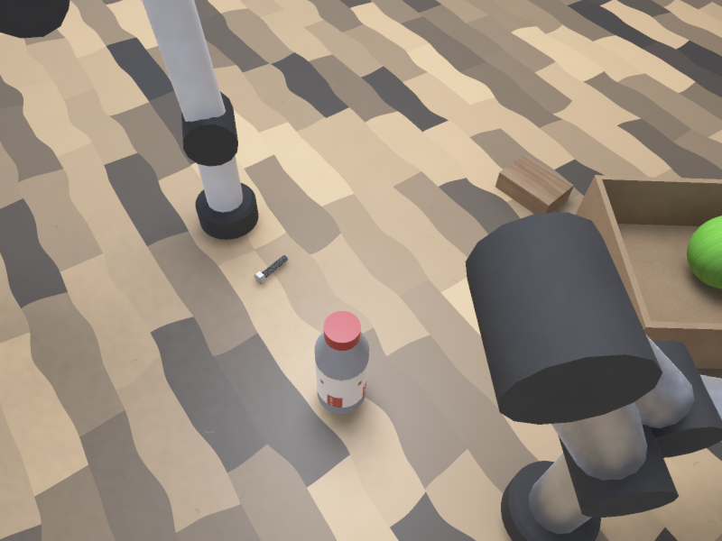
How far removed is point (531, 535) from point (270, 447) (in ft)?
0.761

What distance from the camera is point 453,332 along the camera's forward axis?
0.597m

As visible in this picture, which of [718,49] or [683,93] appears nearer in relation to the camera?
[683,93]

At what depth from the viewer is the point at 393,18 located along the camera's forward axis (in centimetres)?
96.9

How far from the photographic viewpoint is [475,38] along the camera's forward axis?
940 millimetres

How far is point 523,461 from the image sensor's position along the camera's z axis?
0.517 m

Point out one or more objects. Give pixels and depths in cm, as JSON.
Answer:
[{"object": "block", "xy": [533, 186], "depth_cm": 69.6}]

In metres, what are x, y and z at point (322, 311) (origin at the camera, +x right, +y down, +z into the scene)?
(-0.041, 0.044, 0.607)

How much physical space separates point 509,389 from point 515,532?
323mm

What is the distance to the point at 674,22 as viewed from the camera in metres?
0.990

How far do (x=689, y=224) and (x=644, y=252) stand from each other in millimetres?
81

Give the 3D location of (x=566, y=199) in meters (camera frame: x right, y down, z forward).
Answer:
(0.258, -0.089, 0.715)

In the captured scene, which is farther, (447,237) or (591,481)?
(447,237)

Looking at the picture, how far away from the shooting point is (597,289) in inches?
7.71

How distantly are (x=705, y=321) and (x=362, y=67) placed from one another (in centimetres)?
58.7

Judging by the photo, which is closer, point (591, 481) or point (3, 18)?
point (3, 18)

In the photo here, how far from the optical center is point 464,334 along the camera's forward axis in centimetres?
59.6

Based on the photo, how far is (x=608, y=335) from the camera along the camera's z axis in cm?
18.5
